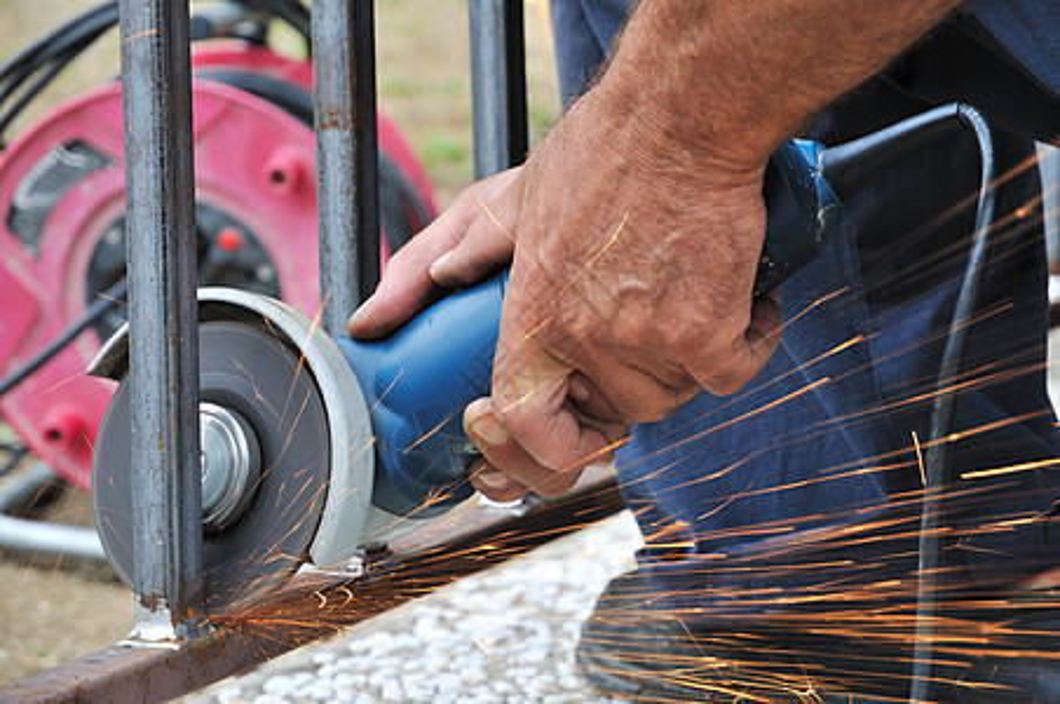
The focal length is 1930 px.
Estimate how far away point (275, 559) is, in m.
0.700
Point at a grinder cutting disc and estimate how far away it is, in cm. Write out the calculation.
Location: (259, 465)
Edge pixels: (207, 606), (275, 336)
Apparent size = sqrt((275 - 207)^2 + (606 - 336)^2) = 278 px
Actual size ≈ 10.2 cm
Distance from the camera = focal length * actual size / apparent size = 1930 * 10.2 / 278 = 70.8 cm
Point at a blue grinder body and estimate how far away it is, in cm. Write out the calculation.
Location: (470, 329)
Edge pixels: (376, 432), (826, 184)
Apparent size = sqrt((826 - 376)^2 + (432 - 184)^2) = 514 px
Actual size ≈ 19.2 cm
Distance from the camera = focal length * actual size / apparent size = 1930 * 19.2 / 514 = 72.1 cm
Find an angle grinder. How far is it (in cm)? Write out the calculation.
Location: (374, 402)
Edge pixels: (99, 529), (908, 141)
Apparent size = sqrt((908 - 99)^2 + (529 - 141)^2) = 897 px
Actual size ≈ 33.1 cm
Distance from the camera = focal length * actual size / apparent size = 1930 * 33.1 / 897 = 71.2 cm
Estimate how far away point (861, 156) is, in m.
0.748
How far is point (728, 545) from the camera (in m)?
0.910
